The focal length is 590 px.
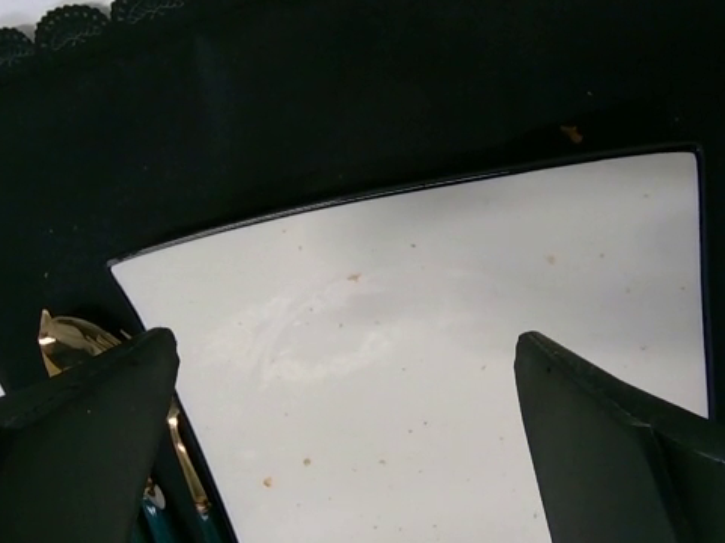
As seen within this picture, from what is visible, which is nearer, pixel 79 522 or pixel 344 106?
pixel 79 522

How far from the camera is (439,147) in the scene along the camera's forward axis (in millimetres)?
211

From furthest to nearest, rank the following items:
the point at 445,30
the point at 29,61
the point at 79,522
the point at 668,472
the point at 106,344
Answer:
the point at 106,344 → the point at 29,61 → the point at 445,30 → the point at 79,522 → the point at 668,472

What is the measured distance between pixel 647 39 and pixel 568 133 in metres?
0.037

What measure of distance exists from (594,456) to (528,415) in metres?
0.041

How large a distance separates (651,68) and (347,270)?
12.5cm

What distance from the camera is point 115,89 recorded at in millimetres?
227

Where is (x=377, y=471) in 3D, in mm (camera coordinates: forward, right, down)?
(262, 7, 88)

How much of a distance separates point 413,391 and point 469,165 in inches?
3.72

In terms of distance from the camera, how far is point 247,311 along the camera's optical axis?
237 mm

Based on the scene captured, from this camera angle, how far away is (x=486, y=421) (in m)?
0.242

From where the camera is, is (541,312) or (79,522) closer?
(79,522)

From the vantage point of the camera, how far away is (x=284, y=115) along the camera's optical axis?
21.8cm

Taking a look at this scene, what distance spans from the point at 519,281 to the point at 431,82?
0.077 metres

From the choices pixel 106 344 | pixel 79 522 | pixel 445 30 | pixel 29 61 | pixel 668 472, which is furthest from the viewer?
pixel 106 344

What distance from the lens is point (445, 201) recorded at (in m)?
0.206

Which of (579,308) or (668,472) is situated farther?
(579,308)

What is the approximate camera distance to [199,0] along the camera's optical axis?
211 mm

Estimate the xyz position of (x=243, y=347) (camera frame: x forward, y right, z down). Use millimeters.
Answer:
(245, -49, 31)

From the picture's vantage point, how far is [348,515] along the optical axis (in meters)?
0.273

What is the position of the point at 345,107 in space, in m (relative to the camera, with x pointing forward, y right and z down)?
(0.213, -0.006, -0.059)

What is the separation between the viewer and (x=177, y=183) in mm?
236

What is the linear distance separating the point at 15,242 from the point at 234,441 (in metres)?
0.131
